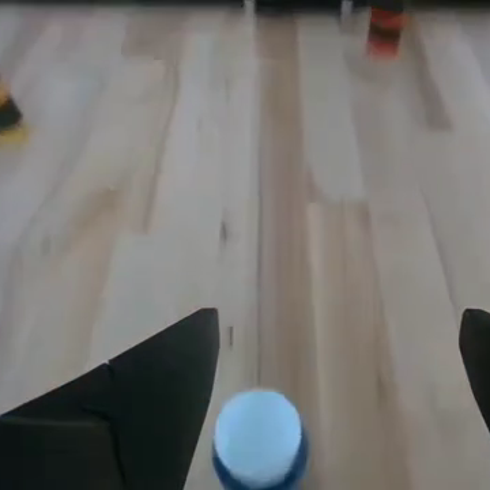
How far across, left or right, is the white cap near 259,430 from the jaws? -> 2.5 centimetres left
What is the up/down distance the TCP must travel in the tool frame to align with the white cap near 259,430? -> 4.4 centimetres down
